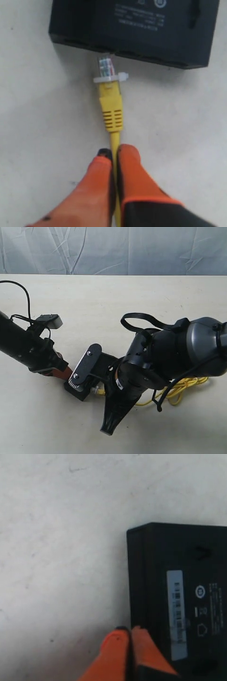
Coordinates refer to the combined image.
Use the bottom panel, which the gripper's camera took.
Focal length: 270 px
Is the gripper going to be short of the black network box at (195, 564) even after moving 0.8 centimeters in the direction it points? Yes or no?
Yes
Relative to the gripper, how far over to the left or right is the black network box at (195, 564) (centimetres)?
Right: 3.0 centimeters
